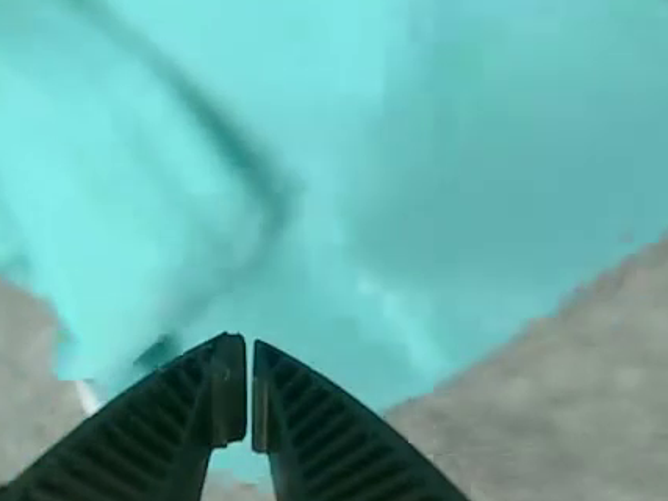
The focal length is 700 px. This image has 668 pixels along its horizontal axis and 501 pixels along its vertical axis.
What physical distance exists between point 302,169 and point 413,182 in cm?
2.6

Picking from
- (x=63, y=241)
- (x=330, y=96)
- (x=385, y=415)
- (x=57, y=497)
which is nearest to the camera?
(x=57, y=497)

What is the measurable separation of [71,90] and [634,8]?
0.384ft

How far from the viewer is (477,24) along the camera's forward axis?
5.55 inches

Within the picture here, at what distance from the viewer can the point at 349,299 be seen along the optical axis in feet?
0.606

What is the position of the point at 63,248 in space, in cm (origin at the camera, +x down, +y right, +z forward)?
(-0.1, -6.9, 17.8)

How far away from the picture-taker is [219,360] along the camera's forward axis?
0.407 feet

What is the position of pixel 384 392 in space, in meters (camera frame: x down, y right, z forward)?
(0.040, 0.014, 0.202)

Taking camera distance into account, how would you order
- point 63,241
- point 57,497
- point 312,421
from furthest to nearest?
point 63,241 > point 312,421 > point 57,497

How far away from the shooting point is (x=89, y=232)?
0.575ft

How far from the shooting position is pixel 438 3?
139 mm

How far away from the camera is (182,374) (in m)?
0.118

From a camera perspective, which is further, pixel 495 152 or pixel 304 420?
pixel 495 152

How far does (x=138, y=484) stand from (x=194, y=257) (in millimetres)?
90

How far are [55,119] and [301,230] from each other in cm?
6.3

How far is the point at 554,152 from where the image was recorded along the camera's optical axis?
0.156 metres

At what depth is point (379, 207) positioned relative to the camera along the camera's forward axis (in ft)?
0.548

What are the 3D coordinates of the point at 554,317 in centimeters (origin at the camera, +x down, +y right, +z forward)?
(1.7, 5.6, 18.2)

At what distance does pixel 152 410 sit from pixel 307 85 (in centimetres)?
7.7

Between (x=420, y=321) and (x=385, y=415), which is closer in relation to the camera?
(x=420, y=321)

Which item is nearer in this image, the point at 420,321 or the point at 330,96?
the point at 330,96

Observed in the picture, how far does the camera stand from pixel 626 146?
153mm

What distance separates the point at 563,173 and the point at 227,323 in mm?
94
